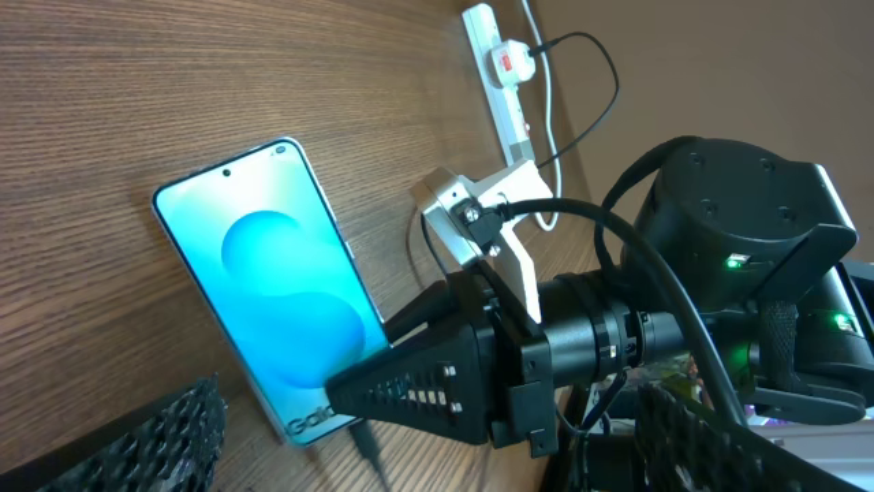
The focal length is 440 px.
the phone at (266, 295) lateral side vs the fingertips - Left
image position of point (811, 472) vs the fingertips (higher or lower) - Lower
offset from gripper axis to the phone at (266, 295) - 8 cm left, 3 cm down
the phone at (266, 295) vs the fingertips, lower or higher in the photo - Higher
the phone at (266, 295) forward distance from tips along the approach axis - 10 cm
